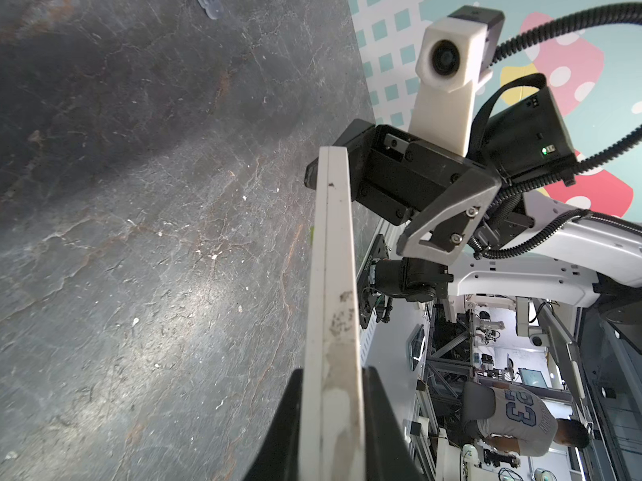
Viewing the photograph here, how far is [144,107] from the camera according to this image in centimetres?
19.7

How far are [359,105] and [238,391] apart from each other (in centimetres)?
51.5

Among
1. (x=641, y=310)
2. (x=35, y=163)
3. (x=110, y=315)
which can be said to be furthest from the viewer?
(x=641, y=310)

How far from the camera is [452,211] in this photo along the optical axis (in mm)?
162

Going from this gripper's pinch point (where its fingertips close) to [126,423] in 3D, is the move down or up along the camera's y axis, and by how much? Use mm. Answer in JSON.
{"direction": "down", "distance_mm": 61}

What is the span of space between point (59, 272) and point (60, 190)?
4.3 centimetres

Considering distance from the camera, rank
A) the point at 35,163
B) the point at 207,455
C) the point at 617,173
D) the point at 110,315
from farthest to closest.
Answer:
the point at 617,173 → the point at 207,455 → the point at 110,315 → the point at 35,163

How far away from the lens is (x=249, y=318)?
27.1cm

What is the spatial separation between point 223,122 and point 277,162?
0.254ft

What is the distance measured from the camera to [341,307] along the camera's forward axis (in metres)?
0.08

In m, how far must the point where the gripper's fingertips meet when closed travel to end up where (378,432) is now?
0.03

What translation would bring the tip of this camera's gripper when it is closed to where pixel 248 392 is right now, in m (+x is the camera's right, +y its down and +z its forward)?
(-0.073, 0.088, 0.170)

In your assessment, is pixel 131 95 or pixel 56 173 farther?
pixel 131 95

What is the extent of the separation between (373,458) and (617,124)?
0.75 m

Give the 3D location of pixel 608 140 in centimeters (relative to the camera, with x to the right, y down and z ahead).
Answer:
(57.6, -18.8, 50.6)

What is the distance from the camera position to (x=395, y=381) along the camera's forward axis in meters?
0.64

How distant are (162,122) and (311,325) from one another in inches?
8.03

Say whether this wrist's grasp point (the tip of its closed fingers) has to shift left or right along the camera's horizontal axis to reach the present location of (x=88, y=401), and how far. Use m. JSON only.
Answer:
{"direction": "left", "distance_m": 0.139}

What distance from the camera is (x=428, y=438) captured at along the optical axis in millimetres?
841

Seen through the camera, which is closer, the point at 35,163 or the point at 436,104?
the point at 35,163

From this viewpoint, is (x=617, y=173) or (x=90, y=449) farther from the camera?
(x=617, y=173)

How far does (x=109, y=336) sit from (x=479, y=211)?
247 mm

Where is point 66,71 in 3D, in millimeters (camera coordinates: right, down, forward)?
(-148, -93, 161)

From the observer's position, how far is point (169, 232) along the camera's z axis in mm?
209

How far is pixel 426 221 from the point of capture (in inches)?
6.22

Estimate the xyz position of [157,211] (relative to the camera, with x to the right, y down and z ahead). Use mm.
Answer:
(-118, -20, 202)

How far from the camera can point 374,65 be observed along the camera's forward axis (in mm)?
607
